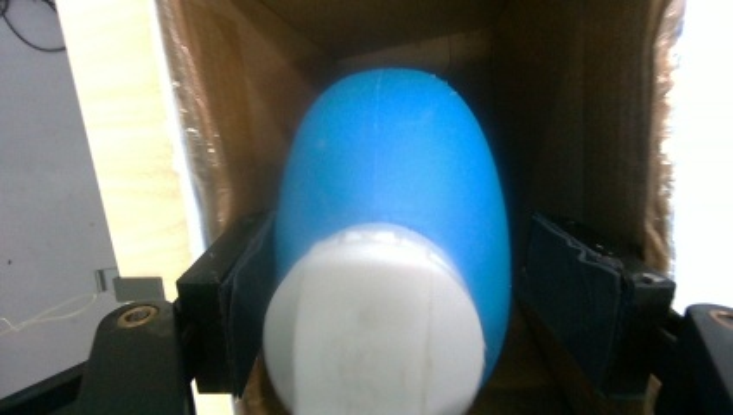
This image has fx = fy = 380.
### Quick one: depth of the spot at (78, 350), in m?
1.078

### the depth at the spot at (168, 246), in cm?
28.8

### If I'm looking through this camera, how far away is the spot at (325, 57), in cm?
19.6

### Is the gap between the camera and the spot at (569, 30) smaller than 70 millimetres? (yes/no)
no

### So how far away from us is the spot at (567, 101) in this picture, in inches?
4.3

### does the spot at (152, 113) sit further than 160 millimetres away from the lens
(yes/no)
yes

